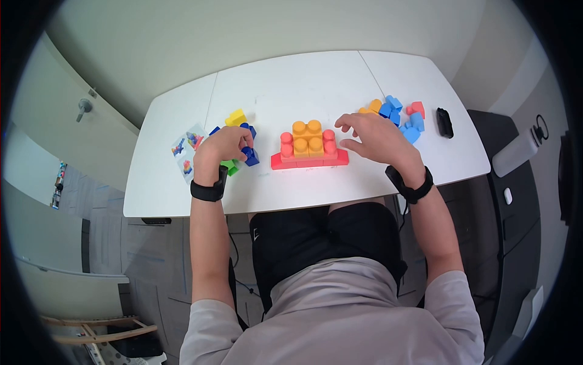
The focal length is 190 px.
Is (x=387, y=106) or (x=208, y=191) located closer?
(x=208, y=191)

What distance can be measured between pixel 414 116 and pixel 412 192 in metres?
0.30

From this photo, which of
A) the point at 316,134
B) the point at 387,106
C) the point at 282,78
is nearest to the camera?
the point at 316,134

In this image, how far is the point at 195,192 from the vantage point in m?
0.32

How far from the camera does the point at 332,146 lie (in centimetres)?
39.7

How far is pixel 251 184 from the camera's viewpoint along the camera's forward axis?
1.541ft

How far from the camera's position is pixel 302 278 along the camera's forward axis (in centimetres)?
38.3

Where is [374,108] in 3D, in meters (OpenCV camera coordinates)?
(0.246, -0.200, 0.469)

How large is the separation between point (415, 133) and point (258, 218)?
537 millimetres

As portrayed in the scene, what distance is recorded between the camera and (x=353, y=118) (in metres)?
0.30

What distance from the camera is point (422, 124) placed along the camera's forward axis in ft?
1.37

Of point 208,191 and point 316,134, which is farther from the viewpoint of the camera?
point 316,134

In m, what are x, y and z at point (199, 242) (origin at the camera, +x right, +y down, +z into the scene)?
(-0.170, 0.123, 0.315)

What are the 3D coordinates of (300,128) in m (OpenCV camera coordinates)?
(0.025, -0.104, 0.383)

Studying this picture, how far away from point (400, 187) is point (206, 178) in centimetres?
35.1

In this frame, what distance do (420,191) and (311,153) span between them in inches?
9.37

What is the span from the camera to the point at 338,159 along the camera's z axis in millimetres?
445

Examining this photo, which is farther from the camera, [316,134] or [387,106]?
[387,106]

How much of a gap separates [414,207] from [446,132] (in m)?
0.40

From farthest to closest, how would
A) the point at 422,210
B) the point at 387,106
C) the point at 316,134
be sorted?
1. the point at 387,106
2. the point at 316,134
3. the point at 422,210

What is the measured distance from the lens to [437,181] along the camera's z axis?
1.431 ft

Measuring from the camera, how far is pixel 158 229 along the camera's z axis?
3.930 feet

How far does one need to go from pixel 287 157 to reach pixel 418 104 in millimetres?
456
